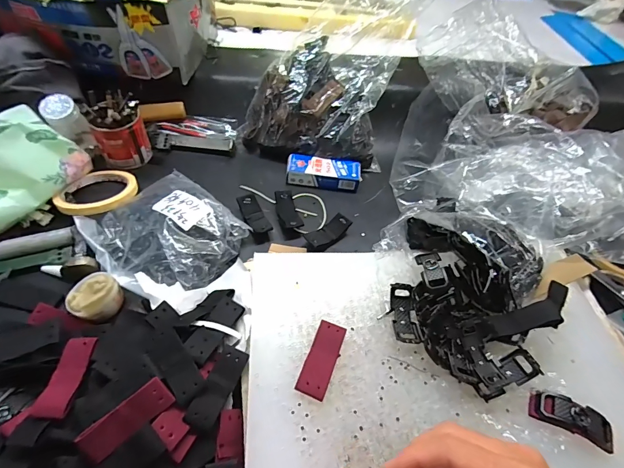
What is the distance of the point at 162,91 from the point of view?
536 millimetres

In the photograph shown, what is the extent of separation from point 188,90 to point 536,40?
80.8cm

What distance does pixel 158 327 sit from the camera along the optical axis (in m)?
0.319

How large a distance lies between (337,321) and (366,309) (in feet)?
0.107

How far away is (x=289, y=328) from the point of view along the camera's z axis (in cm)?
32.7

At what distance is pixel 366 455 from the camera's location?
0.271m

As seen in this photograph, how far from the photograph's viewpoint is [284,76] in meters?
0.505

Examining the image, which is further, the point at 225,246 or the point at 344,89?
the point at 344,89

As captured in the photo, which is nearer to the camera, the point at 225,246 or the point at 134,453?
the point at 134,453

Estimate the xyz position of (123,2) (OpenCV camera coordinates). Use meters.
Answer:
(-0.225, -0.276, 0.421)

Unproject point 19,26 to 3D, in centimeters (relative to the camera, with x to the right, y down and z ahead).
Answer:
(-36.7, -26.0, 44.3)

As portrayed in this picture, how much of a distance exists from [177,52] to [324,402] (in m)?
0.473

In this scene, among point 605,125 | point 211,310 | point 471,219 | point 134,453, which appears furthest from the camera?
point 605,125

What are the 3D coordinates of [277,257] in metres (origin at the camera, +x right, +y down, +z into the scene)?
(-0.037, 0.025, 0.380)

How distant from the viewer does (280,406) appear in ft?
0.937

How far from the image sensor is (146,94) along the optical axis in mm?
536

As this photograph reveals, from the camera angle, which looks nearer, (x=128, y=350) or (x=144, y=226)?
(x=128, y=350)

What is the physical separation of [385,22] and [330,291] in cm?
42.2

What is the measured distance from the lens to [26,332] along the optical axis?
332mm

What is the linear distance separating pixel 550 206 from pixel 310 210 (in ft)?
0.991

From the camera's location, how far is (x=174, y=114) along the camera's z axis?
1.749ft

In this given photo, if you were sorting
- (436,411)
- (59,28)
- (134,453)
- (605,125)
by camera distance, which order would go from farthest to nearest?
1. (605,125)
2. (59,28)
3. (436,411)
4. (134,453)

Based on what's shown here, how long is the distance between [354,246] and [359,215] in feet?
0.181
